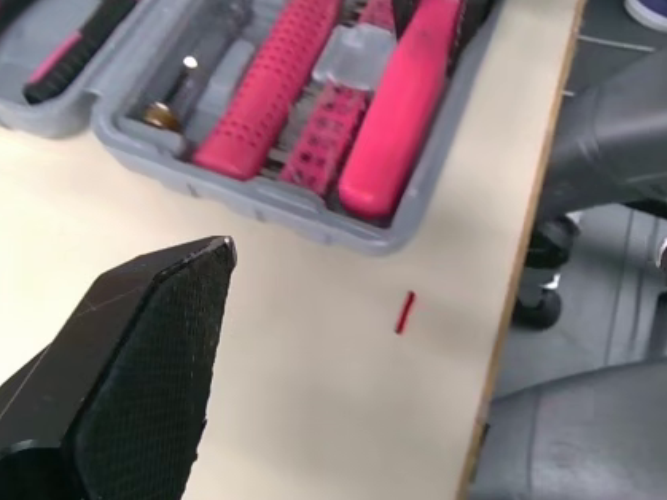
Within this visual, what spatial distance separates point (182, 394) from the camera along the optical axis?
0.082 meters

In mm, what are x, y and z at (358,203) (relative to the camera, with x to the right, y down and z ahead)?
(9, -16, 211)

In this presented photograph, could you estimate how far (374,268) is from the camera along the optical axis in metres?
0.222

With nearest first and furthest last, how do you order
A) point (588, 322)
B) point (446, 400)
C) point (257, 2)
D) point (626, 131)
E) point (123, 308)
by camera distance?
1. point (123, 308)
2. point (446, 400)
3. point (257, 2)
4. point (626, 131)
5. point (588, 322)

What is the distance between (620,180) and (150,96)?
365mm

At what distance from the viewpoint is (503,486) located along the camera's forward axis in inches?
13.95

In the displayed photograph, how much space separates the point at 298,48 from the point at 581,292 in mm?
885

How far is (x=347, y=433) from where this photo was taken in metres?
0.199

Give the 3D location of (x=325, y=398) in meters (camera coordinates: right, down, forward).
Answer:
(-0.002, 0.047, 0.203)

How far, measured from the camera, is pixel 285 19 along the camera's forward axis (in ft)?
0.799

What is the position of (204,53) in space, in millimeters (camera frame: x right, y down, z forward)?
(-50, -76, 244)

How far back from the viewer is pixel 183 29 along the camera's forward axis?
24.1 cm

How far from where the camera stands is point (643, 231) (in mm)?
1052

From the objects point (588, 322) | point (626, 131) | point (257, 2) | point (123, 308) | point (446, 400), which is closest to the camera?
point (123, 308)

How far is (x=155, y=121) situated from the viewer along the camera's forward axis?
0.226m

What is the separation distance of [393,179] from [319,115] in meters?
0.038

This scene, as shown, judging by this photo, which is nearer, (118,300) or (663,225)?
(118,300)

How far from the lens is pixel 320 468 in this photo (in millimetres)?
195

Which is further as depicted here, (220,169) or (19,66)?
(19,66)

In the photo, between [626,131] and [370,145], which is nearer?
[370,145]

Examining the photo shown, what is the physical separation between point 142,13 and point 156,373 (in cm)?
20.4

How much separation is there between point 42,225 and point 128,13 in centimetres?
9.0
